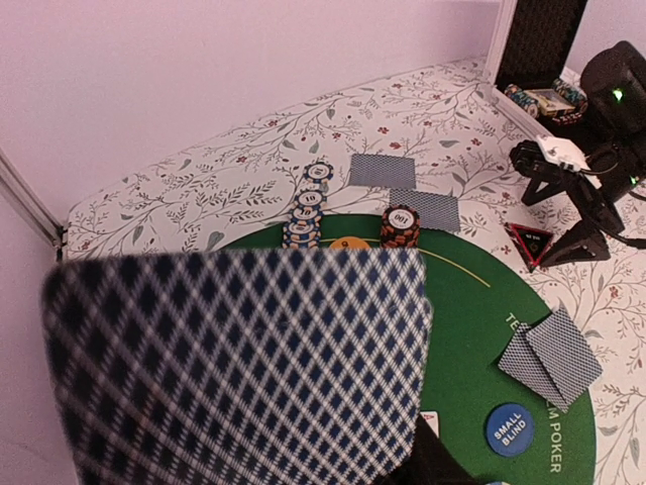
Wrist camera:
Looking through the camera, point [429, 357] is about 28.9 cm away.
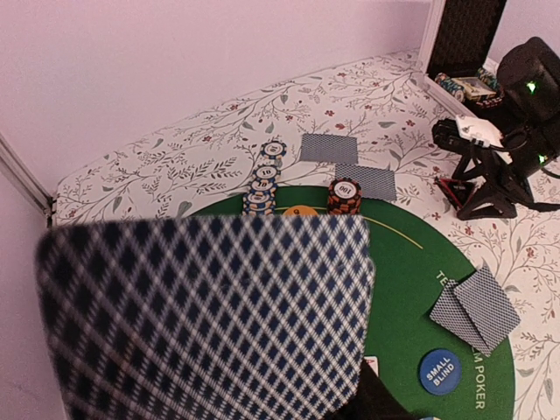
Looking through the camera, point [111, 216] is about 39.7 cm away.
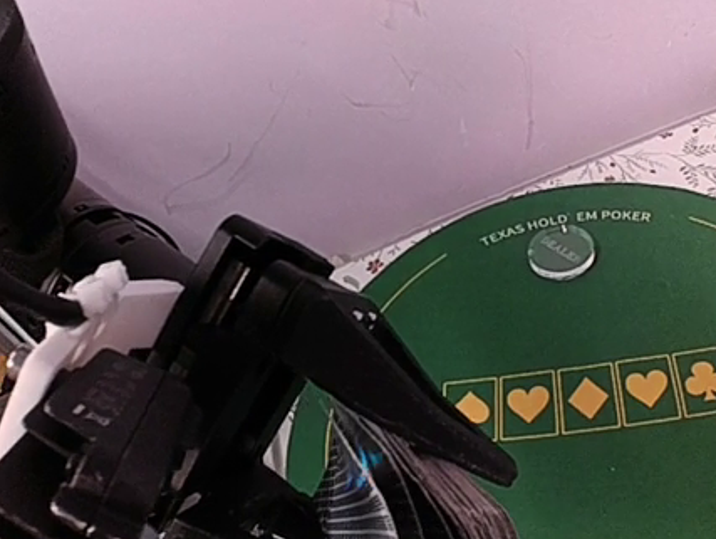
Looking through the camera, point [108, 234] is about 17.3 cm away.
